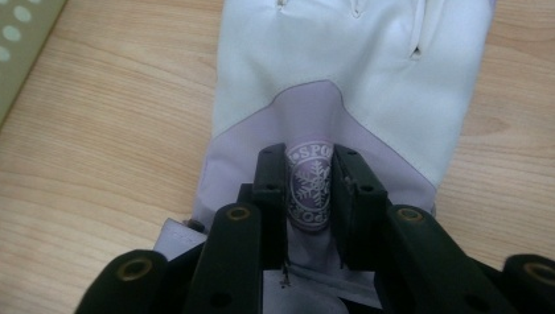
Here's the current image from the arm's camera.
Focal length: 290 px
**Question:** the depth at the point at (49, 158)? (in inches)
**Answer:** Approximately 7.2 in.

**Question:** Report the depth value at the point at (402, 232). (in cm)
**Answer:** Approximately 6.4 cm.

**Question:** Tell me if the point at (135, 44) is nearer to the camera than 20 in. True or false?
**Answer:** True.

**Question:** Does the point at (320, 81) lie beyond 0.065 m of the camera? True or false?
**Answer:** True.

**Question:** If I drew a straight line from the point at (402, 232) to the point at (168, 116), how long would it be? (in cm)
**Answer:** Approximately 15.9 cm.

